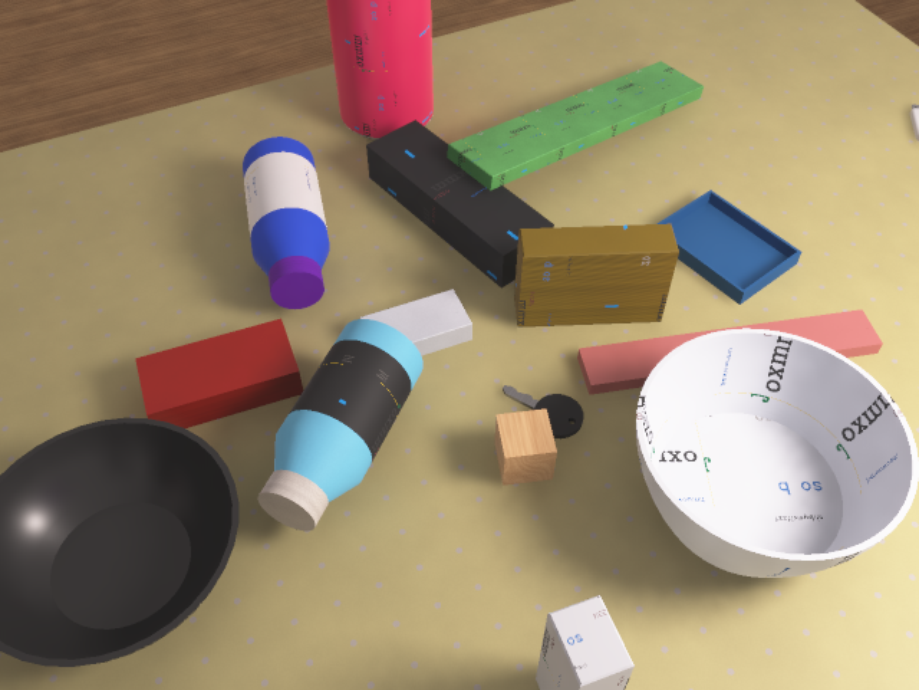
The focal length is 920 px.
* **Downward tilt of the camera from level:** 51 deg
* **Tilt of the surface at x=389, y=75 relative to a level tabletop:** 90 deg
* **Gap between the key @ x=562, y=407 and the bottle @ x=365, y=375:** 45 millimetres
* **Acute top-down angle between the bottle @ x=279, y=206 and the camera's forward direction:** 13 deg
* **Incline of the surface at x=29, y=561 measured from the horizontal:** 42 deg
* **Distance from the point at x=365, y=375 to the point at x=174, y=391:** 105 millimetres
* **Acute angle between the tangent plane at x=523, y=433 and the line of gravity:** 90 deg
